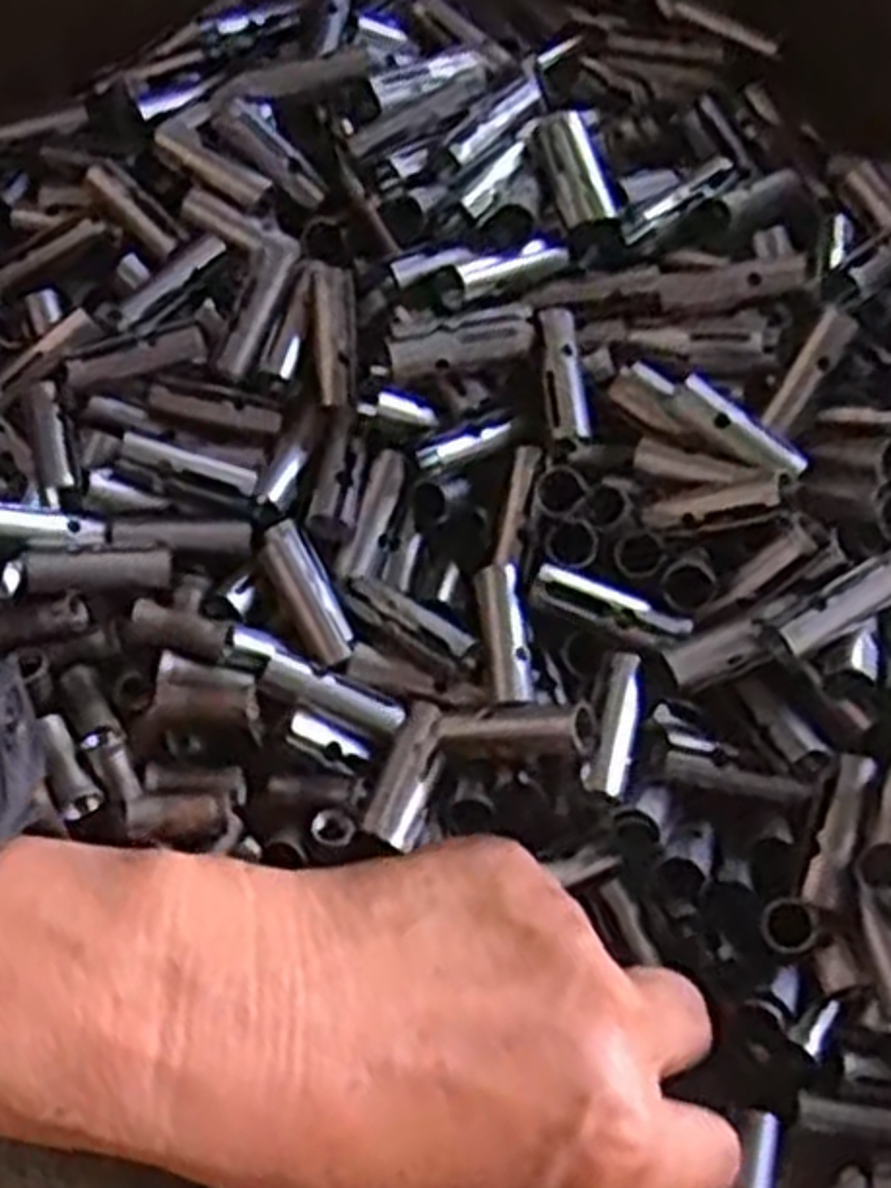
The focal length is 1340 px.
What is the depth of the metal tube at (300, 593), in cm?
34.8
